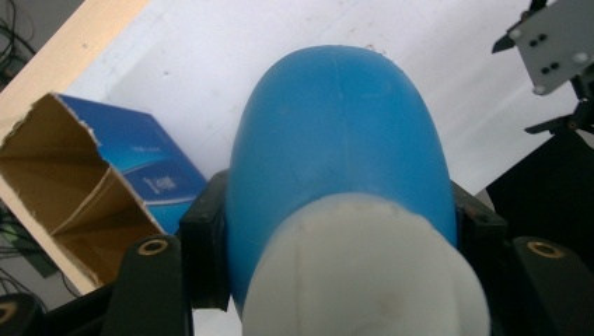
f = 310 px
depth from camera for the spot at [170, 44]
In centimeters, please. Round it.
about 44 cm
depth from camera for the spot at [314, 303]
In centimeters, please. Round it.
about 5 cm
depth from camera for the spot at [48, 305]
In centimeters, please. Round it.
about 129 cm
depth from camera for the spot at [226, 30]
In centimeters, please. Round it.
about 43 cm
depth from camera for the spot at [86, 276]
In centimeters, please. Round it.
about 30 cm
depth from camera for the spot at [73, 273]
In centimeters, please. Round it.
about 51 cm
